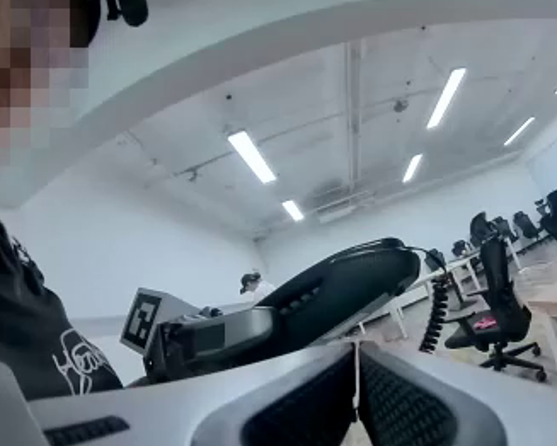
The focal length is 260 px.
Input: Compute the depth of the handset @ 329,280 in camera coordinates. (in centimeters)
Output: 19.4 cm.
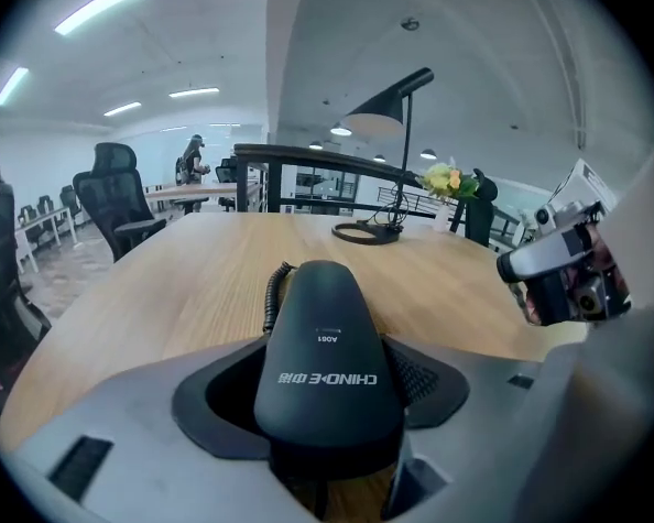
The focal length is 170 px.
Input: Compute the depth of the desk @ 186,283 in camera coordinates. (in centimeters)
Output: 17.4 cm.
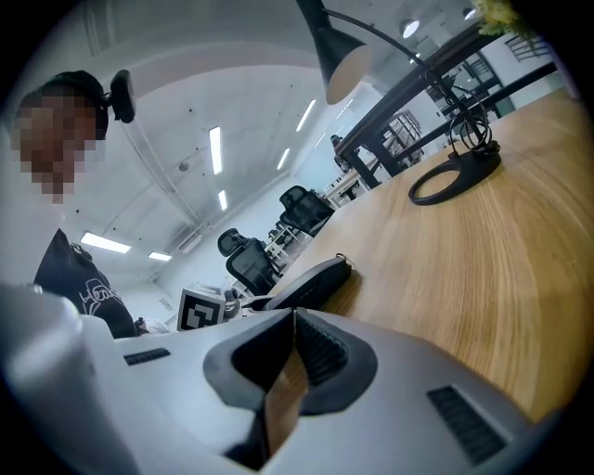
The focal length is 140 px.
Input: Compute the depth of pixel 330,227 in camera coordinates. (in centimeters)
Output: 59.0 cm.
